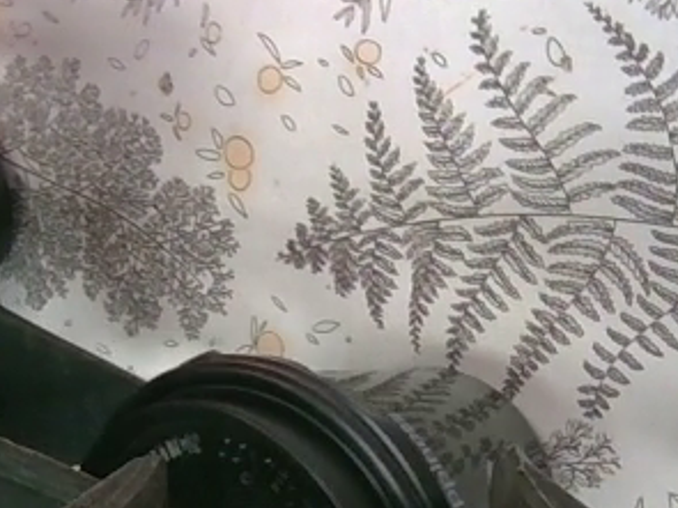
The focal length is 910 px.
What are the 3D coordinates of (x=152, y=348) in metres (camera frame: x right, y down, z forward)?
(-0.063, 0.032, 0.303)

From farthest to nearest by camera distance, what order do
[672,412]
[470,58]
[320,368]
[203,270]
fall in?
[203,270] → [320,368] → [470,58] → [672,412]

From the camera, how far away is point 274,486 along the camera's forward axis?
14.5cm

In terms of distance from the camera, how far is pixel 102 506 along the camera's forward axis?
115mm

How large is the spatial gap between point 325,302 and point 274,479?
0.123 metres

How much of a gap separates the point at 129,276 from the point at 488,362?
0.133 metres

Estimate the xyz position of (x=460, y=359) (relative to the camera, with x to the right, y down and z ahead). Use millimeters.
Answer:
(33, 29, 242)

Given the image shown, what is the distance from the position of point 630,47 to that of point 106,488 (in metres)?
0.159

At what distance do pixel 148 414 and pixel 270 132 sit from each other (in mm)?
131

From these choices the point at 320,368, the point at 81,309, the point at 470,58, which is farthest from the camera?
the point at 81,309

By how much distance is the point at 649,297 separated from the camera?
0.215m

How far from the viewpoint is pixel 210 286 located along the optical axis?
0.948 ft

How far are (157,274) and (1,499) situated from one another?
6.42 inches

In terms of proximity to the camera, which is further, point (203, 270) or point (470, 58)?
point (203, 270)

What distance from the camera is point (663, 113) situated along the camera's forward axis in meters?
0.213

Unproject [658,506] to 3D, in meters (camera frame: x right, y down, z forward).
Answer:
(0.078, 0.062, 0.214)

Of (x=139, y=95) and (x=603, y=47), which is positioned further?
(x=139, y=95)

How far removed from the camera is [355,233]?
0.259 m

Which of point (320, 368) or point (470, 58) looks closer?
point (470, 58)

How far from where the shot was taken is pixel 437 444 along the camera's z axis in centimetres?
17.1

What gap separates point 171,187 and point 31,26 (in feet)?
0.287

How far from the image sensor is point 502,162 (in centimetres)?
23.5

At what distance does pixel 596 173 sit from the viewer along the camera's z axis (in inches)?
8.74
